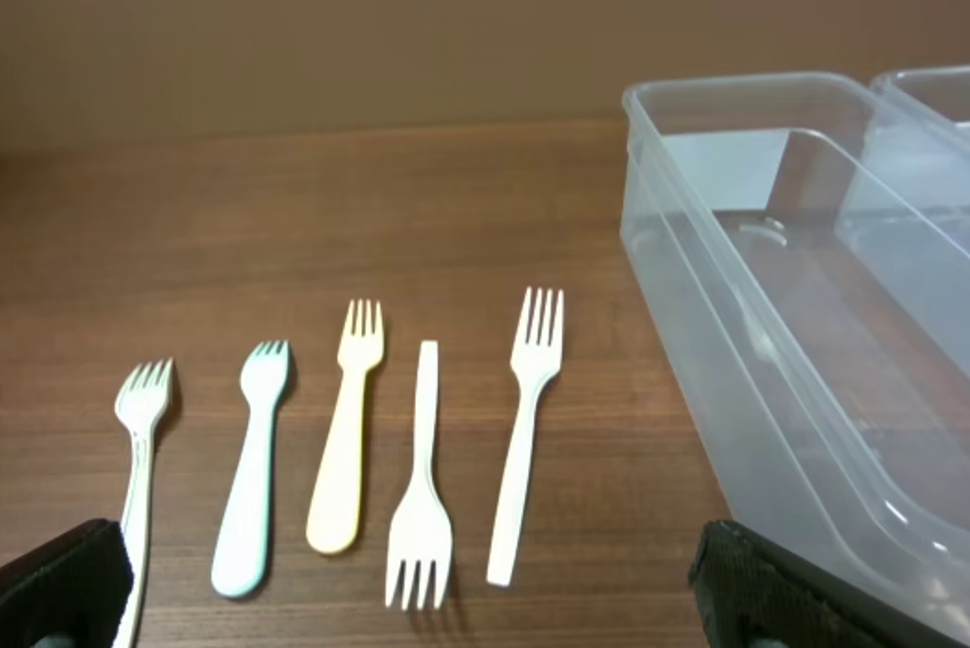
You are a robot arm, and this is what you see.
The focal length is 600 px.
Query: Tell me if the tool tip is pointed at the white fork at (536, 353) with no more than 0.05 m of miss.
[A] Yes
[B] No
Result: [B] No
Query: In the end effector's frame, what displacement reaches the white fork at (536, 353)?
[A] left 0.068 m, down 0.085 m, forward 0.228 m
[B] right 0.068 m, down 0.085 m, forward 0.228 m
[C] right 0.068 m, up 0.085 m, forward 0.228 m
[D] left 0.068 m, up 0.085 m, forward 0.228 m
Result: [B] right 0.068 m, down 0.085 m, forward 0.228 m
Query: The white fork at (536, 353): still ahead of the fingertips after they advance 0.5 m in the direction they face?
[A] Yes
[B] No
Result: [B] No
